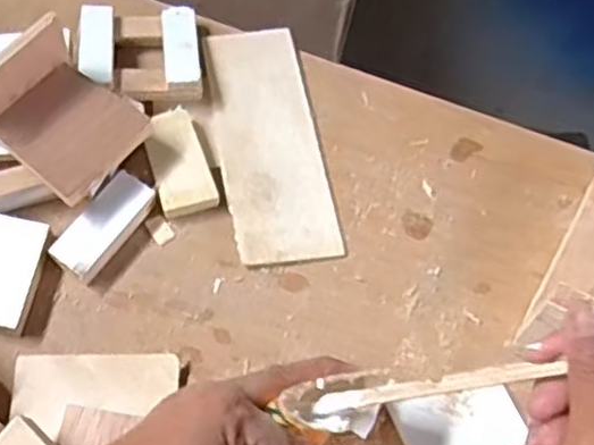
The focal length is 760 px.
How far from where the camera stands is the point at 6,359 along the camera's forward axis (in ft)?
1.528

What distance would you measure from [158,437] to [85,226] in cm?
17.6

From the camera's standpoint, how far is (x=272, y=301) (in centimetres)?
50.3

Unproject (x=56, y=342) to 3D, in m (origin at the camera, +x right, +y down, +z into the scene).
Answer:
(-0.154, 0.077, 0.473)

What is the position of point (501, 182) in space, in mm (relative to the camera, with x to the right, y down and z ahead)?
(139, -29, 558)

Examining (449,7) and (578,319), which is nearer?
(578,319)

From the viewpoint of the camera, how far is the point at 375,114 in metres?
0.578

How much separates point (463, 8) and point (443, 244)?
45.9cm

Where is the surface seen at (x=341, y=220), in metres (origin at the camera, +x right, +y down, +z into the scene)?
(0.029, -0.002, 0.533)

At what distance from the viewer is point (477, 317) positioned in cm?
50.8

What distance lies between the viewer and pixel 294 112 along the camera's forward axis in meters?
0.567

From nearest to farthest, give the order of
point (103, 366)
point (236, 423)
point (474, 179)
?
1. point (236, 423)
2. point (103, 366)
3. point (474, 179)

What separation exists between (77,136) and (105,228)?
65 mm

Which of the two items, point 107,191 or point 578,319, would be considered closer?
point 578,319

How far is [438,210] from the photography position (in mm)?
543

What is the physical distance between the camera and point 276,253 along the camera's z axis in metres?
0.515

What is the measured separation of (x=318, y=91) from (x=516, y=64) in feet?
1.462

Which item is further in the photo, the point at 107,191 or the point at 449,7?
the point at 449,7

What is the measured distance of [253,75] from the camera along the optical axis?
1.895ft

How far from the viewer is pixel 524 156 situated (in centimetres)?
57.3

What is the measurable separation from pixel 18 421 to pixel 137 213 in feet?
0.523

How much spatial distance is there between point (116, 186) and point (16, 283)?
0.094 metres

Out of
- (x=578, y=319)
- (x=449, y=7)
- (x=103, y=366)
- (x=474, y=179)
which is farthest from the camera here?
(x=449, y=7)
